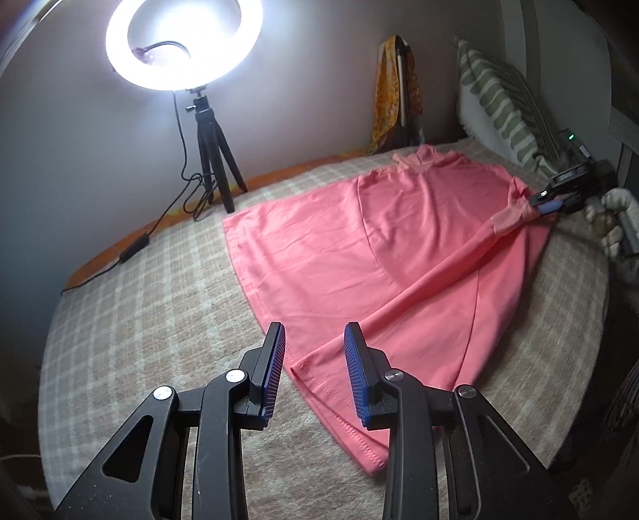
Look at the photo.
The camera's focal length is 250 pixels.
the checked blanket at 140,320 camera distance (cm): 24
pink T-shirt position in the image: 399,248
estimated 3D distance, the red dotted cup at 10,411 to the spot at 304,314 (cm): Not visible
